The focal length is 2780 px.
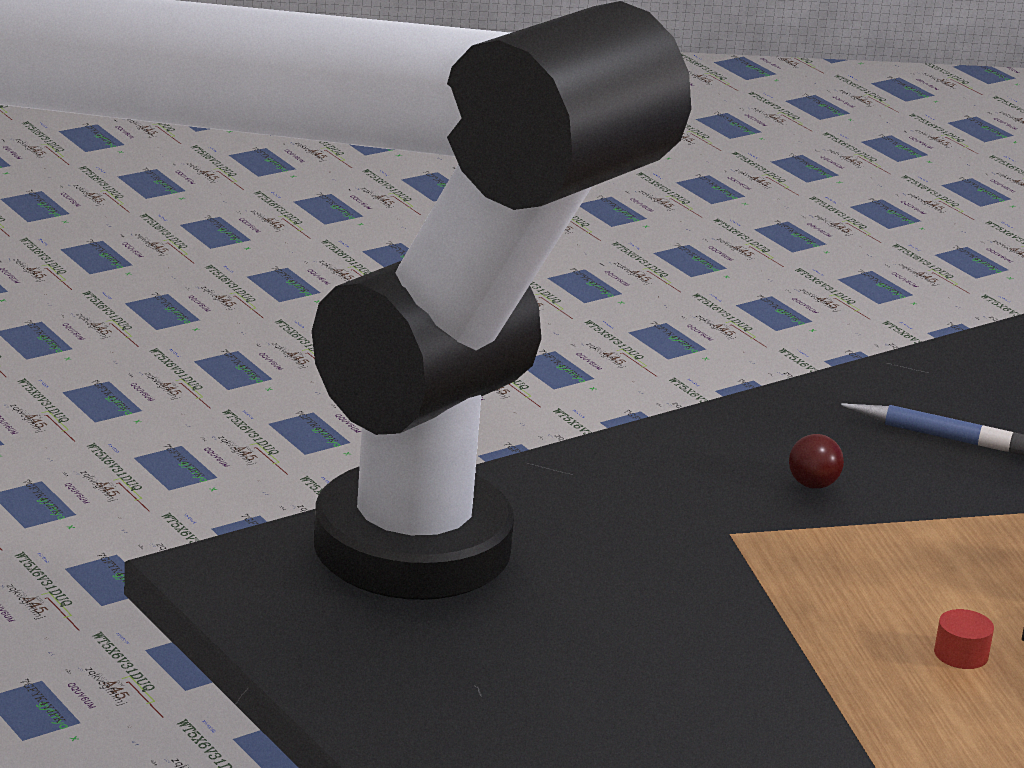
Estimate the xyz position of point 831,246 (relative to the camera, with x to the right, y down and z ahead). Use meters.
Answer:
(0.454, -0.196, 3.959)

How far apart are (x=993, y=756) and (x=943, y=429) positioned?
41.1cm

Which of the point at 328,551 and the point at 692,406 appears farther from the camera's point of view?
the point at 692,406

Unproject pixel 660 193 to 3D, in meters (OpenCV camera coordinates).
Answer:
(0.218, -0.279, 4.079)

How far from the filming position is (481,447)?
335.8cm

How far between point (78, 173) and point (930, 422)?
2.14 metres

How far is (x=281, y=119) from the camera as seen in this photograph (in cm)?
170.4

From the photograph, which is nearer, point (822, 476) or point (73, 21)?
point (73, 21)

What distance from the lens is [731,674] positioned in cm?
178.4

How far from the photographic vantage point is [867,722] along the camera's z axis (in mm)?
1747

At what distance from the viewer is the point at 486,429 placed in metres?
3.40

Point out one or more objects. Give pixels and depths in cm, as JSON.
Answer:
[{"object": "cap", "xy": [963, 639], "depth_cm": 180.0}, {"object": "ball", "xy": [816, 461], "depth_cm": 198.4}]

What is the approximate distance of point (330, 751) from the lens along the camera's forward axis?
1676mm

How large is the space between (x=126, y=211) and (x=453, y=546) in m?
2.14

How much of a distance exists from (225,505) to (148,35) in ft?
4.96

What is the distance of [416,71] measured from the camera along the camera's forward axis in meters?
1.66

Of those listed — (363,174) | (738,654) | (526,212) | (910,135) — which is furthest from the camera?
(910,135)

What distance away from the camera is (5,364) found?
345.3 centimetres
